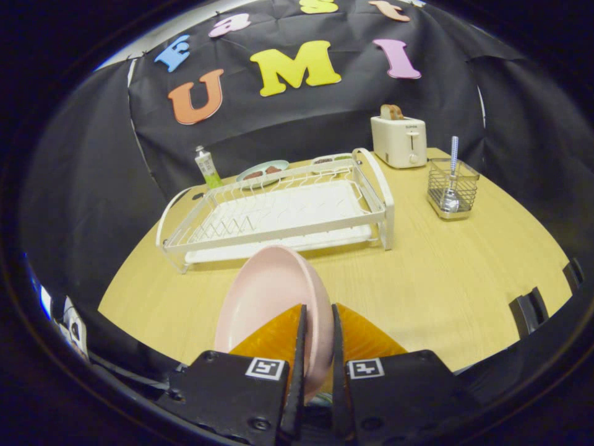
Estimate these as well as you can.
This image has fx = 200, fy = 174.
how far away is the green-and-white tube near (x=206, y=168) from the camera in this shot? About 60.6 cm.
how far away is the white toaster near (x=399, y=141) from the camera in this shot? About 44.8 cm.
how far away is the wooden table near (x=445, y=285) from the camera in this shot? About 20.0 cm.
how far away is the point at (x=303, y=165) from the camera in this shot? About 73.0 cm.
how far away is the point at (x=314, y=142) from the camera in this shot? About 77.5 cm.
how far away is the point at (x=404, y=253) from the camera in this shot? About 27.1 cm.
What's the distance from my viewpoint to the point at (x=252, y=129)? Roughly 75.5 cm.
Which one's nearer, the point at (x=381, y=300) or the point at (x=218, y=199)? The point at (x=381, y=300) sits closer.
